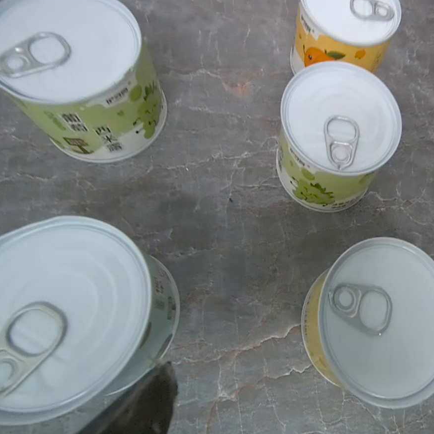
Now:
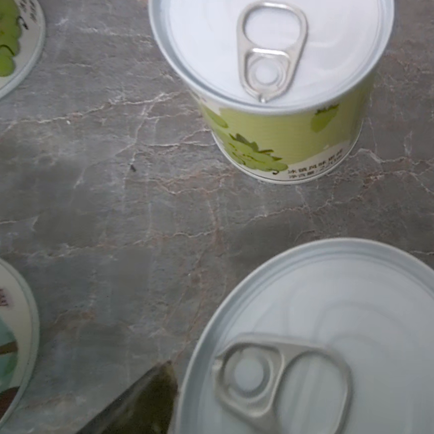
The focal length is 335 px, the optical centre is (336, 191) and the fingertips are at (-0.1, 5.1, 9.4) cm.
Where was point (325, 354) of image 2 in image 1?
[378, 291]
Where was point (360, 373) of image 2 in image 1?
[394, 299]
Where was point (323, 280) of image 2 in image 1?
[376, 257]
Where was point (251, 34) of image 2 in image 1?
[331, 133]
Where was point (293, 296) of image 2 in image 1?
[363, 264]
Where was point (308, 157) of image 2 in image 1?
[348, 196]
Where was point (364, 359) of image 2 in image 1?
[396, 293]
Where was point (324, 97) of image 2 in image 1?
[370, 168]
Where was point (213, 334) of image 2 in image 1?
[328, 280]
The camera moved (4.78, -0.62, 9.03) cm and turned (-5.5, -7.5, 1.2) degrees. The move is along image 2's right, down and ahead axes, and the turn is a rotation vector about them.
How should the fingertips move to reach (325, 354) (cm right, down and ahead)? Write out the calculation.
Match in image 1: (378, 291)
Lens distortion: small
Corrected for the turn = (378, 291) rotated by (5.5, 7.5, -1.2) degrees = (424, 258)
Parallax in x = 424 − 325 = 99 px
Pixels from centre = 424 − 336 = 88 px
Depth = (focal length × move right − pixels from centre × move ahead) ÷ parallax = (335 × 4.78 − 88 × 9.03) ÷ 99 = (1601.3 − 794.64) ÷ 99 = 806.66 ÷ 99 = 8.1 cm
Right of the camera ≈ -0.3 cm
Down from the camera ≈ 3.7 cm
Offset = (right, down, depth) − fingertips = (-0.3, 3.7, 8.1) − (-0.1, 5.1, 9.4) = (-0.2, -1.4, -1.3) cm
Between the fingers? no
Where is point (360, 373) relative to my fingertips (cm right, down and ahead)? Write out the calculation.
Match in image 1: (394, 299)
Lens distortion: small
Corrected for the turn = (394, 299) rotated by (5.5, 7.5, -1.2) degrees = (440, 266)
Parallax in y = 266 − 373 = -107 px
Pixels from centre = 266 − 191 = 75 px
Depth = (focal length × move down − pixels from centre × move ahead) ÷ parallax = (335 × (-0.62) − 75 × 9.03) ÷ (-107) = (-207.7 − 677.25) ÷ (-107) = -884.95 ÷ (-107) = 8.3 cm
Right of the camera ≈ 0.6 cm
Down from the camera ≈ 4.2 cm
Offset = (right, down, depth) − fingertips = (0.6, 4.2, 8.3) − (-0.1, 5.1, 9.4) = (0.7, -0.9, -1.1) cm
Between the fingers? maybe
